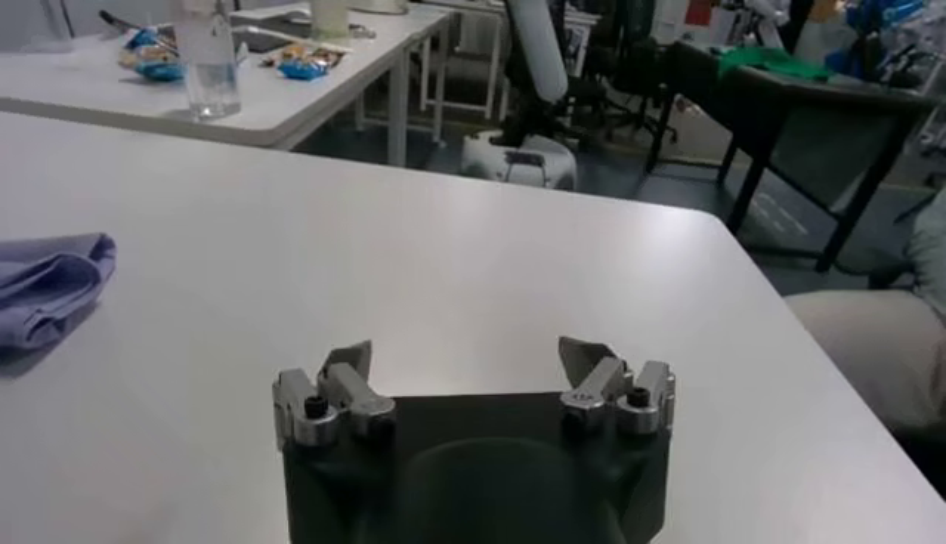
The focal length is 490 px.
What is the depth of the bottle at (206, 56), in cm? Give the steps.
Actual size ≈ 6.5 cm
Opposite edges: (181, 61), (233, 52)
Apparent size = √((233 - 181)² + (61 - 52)²) = 53 px
Depth = focal length · actual size / apparent size = 490 · 6.5 / 53 = 60.1 cm
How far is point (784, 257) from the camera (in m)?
2.362
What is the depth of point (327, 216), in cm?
46.6
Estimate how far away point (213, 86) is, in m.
0.649
